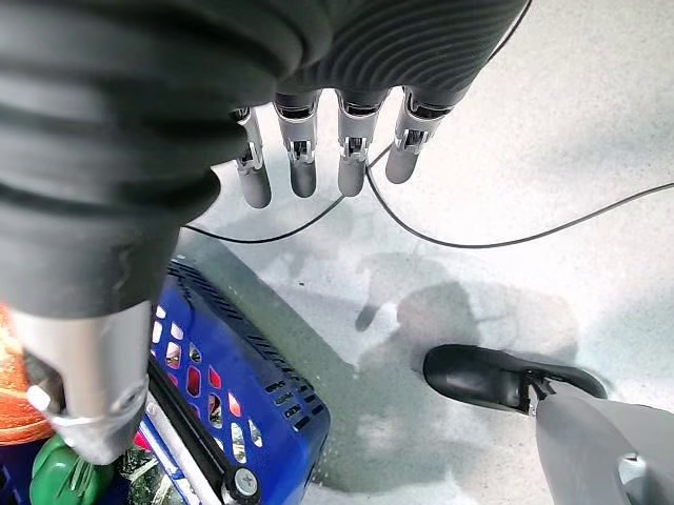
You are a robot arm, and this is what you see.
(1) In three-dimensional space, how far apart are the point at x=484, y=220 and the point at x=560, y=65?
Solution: Approx. 10.0 inches
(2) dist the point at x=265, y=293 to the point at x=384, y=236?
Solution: Approx. 8.6 inches
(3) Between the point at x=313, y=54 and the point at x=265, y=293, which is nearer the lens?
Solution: The point at x=313, y=54
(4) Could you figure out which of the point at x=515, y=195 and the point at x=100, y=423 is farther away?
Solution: The point at x=515, y=195
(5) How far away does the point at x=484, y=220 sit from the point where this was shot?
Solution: Approx. 19.5 inches
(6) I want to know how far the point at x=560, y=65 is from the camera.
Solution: Approx. 19.4 inches
